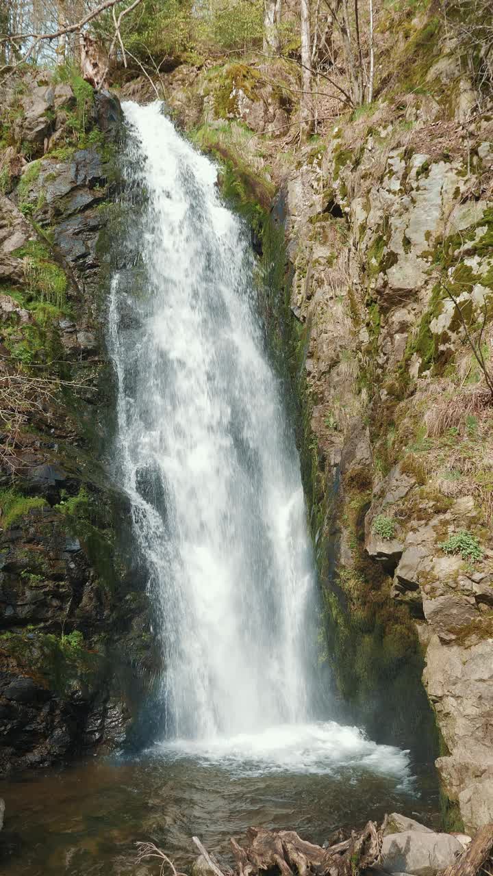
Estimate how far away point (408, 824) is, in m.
4.688
